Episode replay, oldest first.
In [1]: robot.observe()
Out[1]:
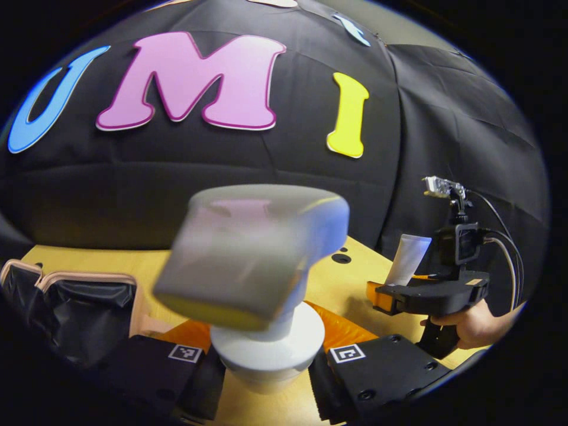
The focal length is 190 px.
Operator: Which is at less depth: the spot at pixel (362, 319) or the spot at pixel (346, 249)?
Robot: The spot at pixel (362, 319), I think.
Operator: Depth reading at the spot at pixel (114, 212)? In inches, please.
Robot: The depth is 11.3 inches.
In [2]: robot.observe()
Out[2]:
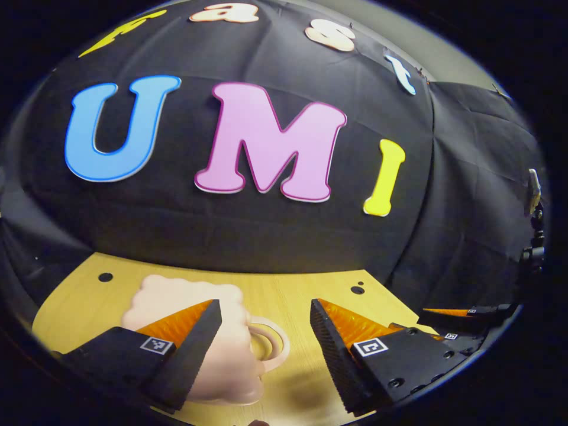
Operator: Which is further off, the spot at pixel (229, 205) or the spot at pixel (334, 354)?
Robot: The spot at pixel (229, 205) is further away.
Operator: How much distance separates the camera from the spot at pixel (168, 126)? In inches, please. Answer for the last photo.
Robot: Looks like 11.4 inches.
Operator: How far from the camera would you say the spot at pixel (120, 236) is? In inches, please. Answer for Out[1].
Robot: Its depth is about 12.7 inches.
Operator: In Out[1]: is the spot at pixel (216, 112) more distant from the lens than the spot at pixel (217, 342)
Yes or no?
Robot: yes
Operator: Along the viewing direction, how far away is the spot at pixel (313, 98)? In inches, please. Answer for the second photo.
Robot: It's about 13.7 inches away.
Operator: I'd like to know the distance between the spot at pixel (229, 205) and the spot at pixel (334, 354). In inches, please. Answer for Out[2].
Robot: It's about 15.2 inches.
